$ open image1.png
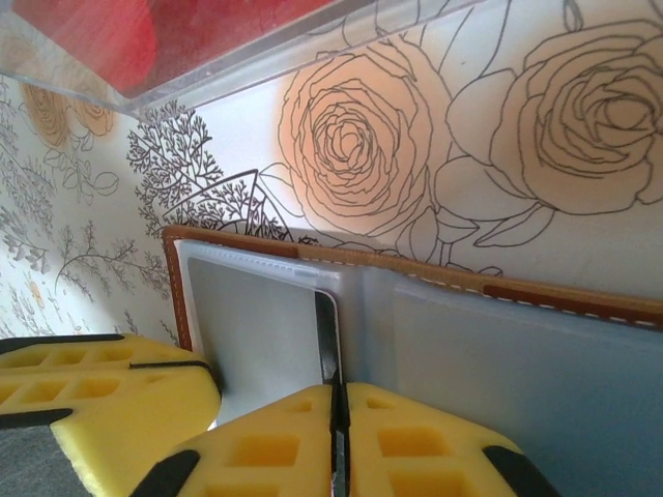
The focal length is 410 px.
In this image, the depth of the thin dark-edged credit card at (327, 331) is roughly 3.6 in.
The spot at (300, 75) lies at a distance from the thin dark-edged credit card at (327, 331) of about 2.2 in.
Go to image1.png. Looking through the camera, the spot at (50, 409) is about 3.7 in away.
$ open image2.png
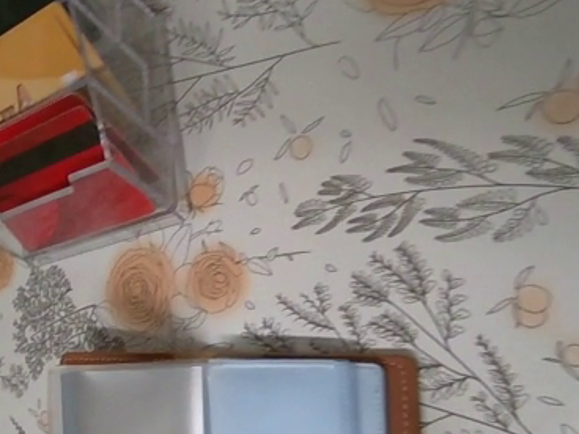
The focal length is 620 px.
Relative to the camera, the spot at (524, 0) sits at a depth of 8.5 in.
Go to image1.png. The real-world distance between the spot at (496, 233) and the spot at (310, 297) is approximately 1.7 in.
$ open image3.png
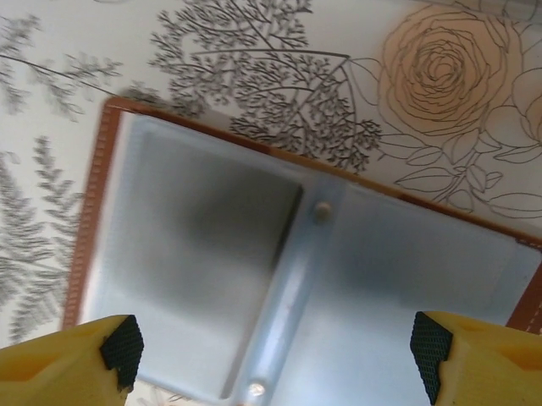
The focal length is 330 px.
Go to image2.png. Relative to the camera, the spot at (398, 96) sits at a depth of 9.1 in.
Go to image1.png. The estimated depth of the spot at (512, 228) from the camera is 2.7 in.
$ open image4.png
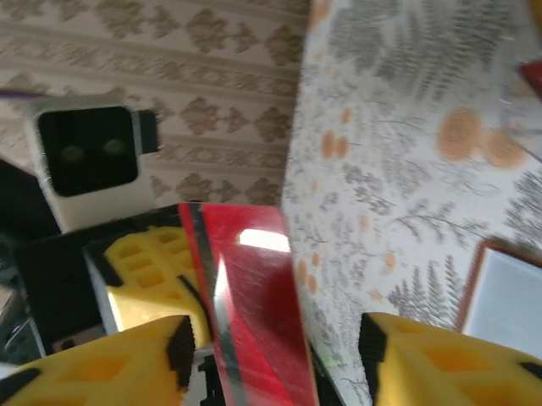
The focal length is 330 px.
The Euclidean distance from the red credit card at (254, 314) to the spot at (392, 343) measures 1.5 in.
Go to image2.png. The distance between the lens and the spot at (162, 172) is 10.1 in.
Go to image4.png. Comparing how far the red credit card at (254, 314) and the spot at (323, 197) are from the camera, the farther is the spot at (323, 197).
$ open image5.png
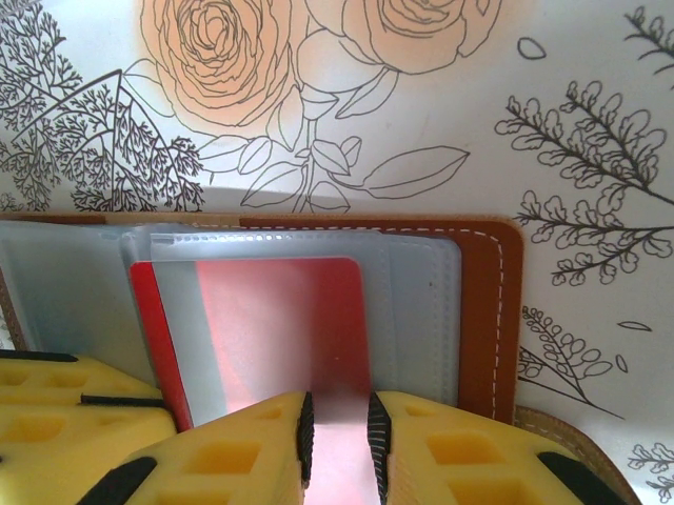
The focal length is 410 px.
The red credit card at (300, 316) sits 3.5 in from the camera.
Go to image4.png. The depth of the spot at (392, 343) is 2.8 in.
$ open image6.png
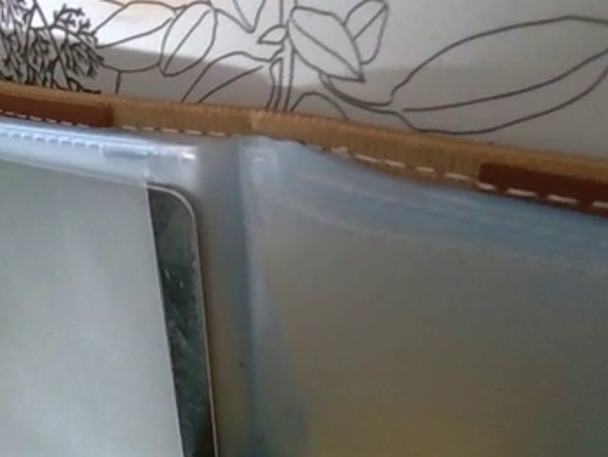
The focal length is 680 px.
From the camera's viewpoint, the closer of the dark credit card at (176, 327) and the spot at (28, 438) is the dark credit card at (176, 327).
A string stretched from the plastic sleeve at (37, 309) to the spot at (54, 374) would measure 0.5 in.
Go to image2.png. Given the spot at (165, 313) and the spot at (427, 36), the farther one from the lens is the spot at (165, 313).
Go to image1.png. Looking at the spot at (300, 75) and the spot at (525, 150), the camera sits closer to the spot at (525, 150).
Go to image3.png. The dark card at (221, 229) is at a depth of 4.6 in.
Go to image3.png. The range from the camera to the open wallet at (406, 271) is 4.3 in.
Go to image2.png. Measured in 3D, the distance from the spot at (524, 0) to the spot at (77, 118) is 6.4 in.
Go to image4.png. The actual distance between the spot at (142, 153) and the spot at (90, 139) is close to 1.0 in.
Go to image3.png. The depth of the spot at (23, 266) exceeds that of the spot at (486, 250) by 1.1 in.
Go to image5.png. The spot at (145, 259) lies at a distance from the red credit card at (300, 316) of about 1.6 in.
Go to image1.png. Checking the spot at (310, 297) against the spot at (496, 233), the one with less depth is the spot at (496, 233).
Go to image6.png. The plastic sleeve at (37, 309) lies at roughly 3.9 in from the camera.
